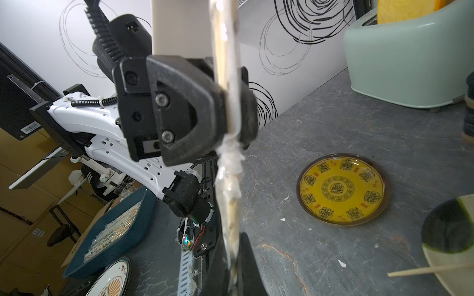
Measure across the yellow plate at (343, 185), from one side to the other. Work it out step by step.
Real size ≈ 14.2 cm
Edges: (343, 153), (343, 225)
Size in the image = 225 − 153 = 72 px
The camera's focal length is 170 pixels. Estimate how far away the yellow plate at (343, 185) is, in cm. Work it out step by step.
Distance = focal length × real size ÷ size in the image = 170 × 14.2 ÷ 72 = 33.5 cm
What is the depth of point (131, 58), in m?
0.10
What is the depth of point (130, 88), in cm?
10.9
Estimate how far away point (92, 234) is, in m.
0.73
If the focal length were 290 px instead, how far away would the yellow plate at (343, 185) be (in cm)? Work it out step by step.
Distance = focal length × real size ÷ size in the image = 290 × 14.2 ÷ 72 = 57.2 cm
